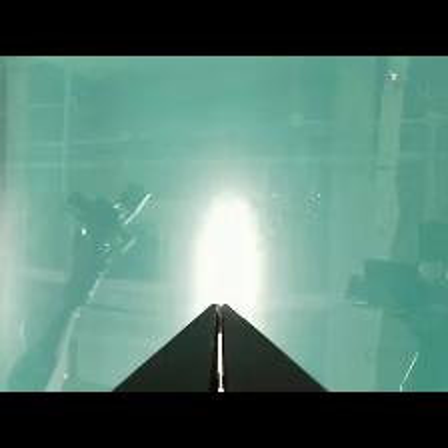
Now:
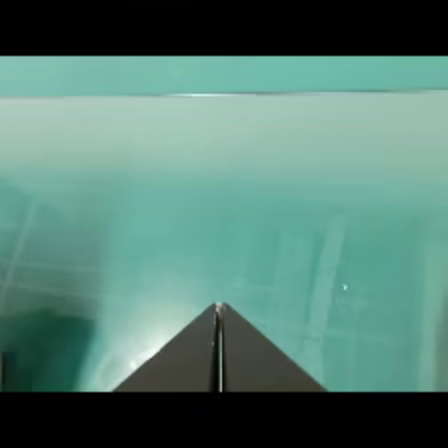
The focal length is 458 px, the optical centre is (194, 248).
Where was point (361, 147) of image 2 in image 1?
out of view
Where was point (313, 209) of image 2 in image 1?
out of view
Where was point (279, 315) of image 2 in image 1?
[290, 143]
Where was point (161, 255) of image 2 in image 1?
[121, 92]
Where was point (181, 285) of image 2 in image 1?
[153, 129]
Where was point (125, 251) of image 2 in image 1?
[76, 98]
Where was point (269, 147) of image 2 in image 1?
out of view
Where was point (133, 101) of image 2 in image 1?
out of view
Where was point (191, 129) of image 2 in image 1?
out of view
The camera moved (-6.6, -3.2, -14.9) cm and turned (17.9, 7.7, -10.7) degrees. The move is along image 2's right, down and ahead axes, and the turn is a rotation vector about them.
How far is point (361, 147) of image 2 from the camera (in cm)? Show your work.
Same point in image 1: out of view, so can't triangulate
Estimated depth ≈ 55.9 cm
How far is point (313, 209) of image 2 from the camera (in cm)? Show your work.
Same point in image 1: out of view, so can't triangulate
Estimated depth ≈ 54.9 cm
